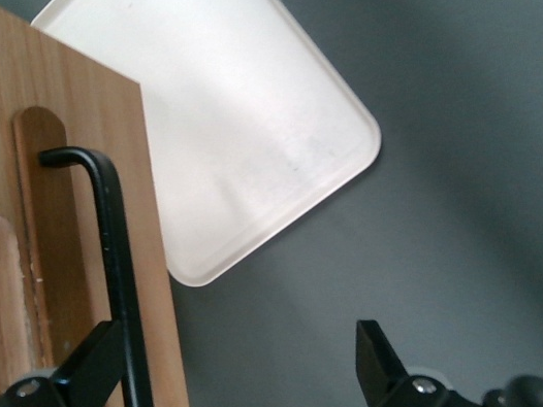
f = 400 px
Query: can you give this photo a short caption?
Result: wooden panel with a handle beside a pale tray
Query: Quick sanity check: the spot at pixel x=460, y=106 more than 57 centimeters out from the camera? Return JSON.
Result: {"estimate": false}
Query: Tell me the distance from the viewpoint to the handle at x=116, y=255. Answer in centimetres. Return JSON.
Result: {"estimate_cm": 17.6}
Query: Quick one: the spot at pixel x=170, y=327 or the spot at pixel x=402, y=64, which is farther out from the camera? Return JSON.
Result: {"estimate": "spot at pixel x=402, y=64"}
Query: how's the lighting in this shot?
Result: dim and a bit uneven, with soft shadows
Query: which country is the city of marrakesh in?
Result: morocco
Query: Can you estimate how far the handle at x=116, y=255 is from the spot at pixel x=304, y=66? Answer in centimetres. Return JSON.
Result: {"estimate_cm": 30.0}
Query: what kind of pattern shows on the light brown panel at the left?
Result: it has a streaky wood grain running along it.
